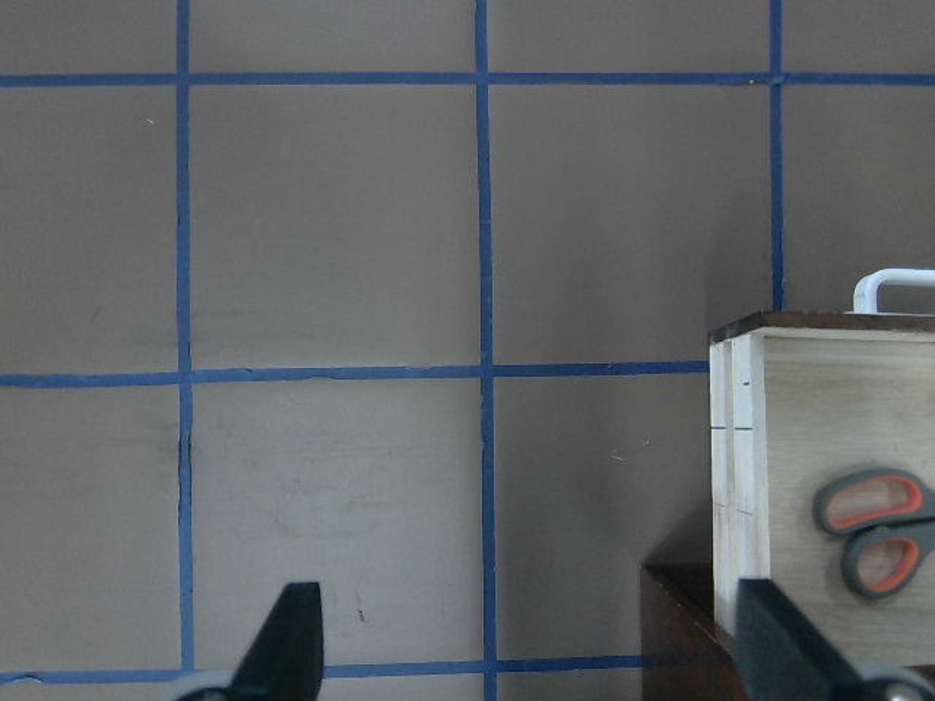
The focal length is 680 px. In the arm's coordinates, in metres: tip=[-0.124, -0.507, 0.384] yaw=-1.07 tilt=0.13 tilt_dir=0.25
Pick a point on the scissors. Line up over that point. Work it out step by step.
Scissors: pixel (881, 507)
Going straight down, the gripper lands at: (472, 431)
Gap right in the image ≈ 0.261 m
Gap up in the image ≈ -0.040 m
Image right, in the arm's axes = (cos(yaw), sin(yaw)) = (cos(-1.07), sin(-1.07)) = (0.480, -0.877)
Image up, in the arm's axes = (-sin(yaw), cos(yaw)) = (0.877, 0.480)
Move = gap right · image right + gap up · image up = 0.261 · (0.480, -0.877) + (-0.040) · (0.877, 0.480) = (0.090, -0.248) m
New position = tip + move = (-0.124, -0.507) + (0.090, -0.248) = (-0.034, -0.755) m
Distance to move = √(0.090² + (-0.248)²) = 0.264 m
Lined up before moving (within 0.02 m)? 0.264 ≥ 0.02, so no
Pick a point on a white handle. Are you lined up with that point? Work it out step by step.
White handle: pixel (891, 276)
Going straight down, the gripper lands at: (472, 431)
Gap right in the image ≈ 0.257 m
Gap up in the image ≈ 0.107 m
Image right, in the arm's axes = (cos(yaw), sin(yaw)) = (cos(-1.07), sin(-1.07)) = (0.480, -0.877)
Image up, in the arm's axes = (-sin(yaw), cos(yaw)) = (0.877, 0.480)
Move = gap right · image right + gap up · image up = 0.257 · (0.480, -0.877) + 0.107 · (0.877, 0.480) = (0.217, -0.174) m
New position = tip + move = (-0.124, -0.507) + (0.217, -0.174) = (0.093, -0.681) m
Distance to move = √(0.217² + (-0.174)²) = 0.278 m
Lined up (within 0.02 m)? 0.278 ≥ 0.02, so no
